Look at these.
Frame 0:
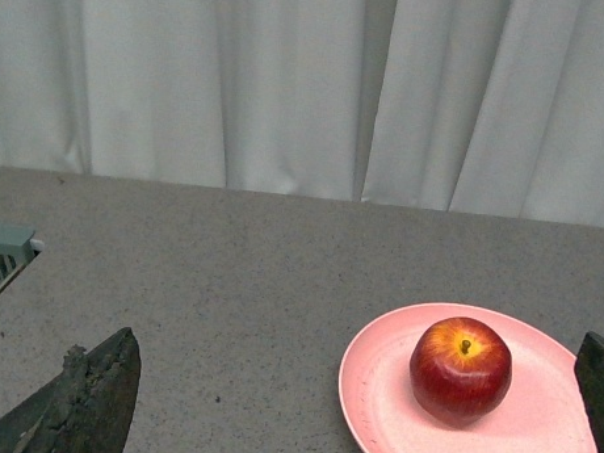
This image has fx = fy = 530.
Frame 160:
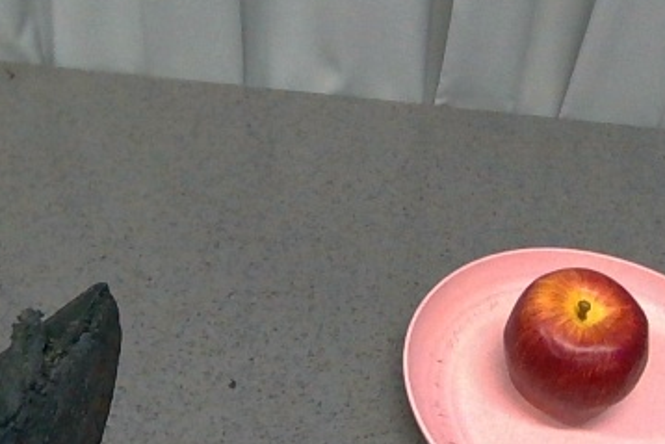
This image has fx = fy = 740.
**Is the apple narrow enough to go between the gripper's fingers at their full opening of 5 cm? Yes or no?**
No

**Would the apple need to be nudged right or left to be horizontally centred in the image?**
Left

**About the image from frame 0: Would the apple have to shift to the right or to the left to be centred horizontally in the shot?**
Left

